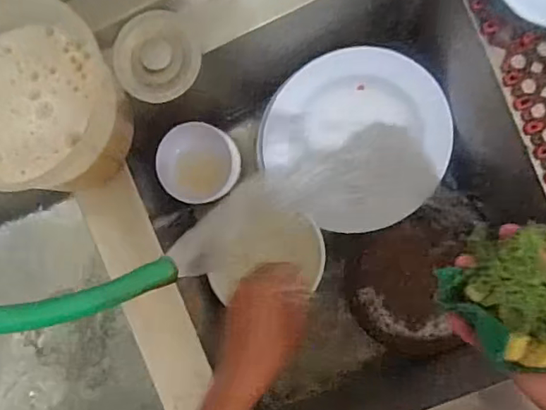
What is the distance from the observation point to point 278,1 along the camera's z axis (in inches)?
21.84

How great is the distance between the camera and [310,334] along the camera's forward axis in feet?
2.442

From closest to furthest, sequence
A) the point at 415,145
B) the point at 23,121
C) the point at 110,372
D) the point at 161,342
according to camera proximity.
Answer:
the point at 23,121
the point at 161,342
the point at 110,372
the point at 415,145

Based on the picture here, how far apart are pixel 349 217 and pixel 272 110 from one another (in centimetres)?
17.5

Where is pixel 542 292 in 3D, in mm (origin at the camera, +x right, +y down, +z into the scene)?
(182, 62, 380)

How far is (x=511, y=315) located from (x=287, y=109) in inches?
16.24

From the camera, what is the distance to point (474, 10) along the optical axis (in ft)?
1.778

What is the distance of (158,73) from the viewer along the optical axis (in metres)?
0.541

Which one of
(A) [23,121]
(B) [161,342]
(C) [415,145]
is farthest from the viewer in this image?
(C) [415,145]

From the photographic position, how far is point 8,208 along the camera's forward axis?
69.7cm

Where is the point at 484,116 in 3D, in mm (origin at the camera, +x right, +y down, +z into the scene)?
(240, -97, 670)

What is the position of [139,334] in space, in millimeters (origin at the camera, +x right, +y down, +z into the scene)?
(-134, 129, 510)

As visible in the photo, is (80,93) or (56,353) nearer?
(80,93)

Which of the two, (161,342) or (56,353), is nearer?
(161,342)

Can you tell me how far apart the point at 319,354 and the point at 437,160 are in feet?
0.971

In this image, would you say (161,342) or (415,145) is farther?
(415,145)

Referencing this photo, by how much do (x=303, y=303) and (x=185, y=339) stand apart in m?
0.128

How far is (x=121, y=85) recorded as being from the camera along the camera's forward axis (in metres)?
0.536

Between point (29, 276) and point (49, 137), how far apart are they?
316 millimetres

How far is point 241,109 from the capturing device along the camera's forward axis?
2.520 ft

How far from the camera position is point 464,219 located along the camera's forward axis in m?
0.696

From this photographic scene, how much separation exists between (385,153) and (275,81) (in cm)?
17.2

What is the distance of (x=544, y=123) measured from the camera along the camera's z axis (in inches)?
20.66
